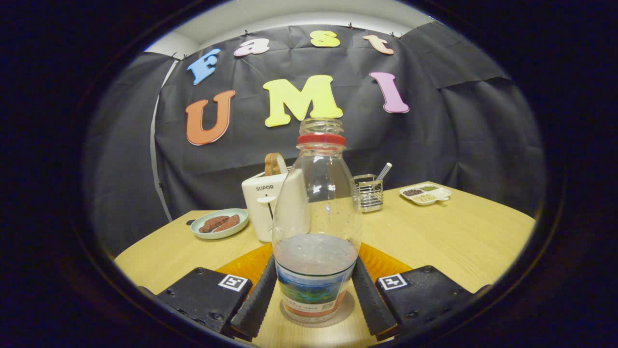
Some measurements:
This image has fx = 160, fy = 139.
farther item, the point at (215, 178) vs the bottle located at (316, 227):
The point at (215, 178).
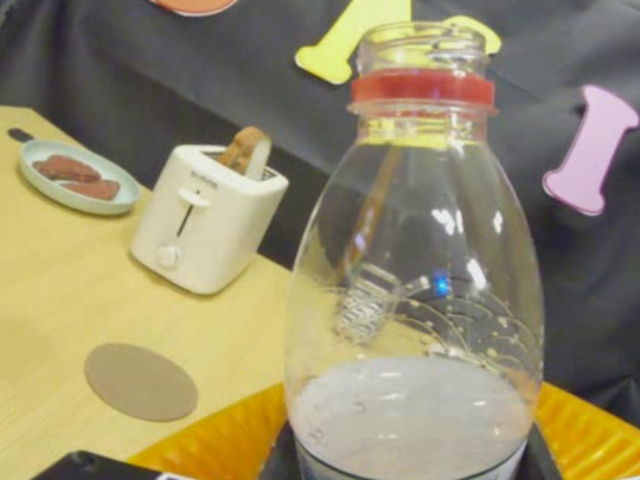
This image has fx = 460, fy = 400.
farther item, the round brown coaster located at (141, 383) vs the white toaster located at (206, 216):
The white toaster.
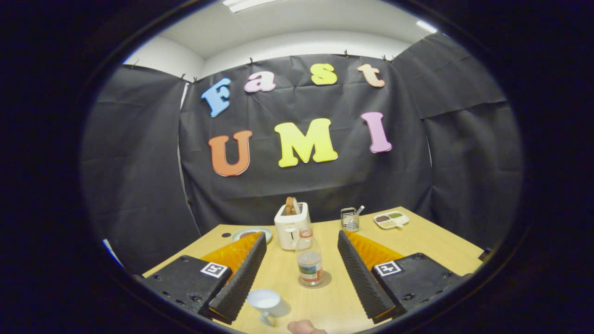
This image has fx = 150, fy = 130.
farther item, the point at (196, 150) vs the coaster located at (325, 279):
The point at (196, 150).
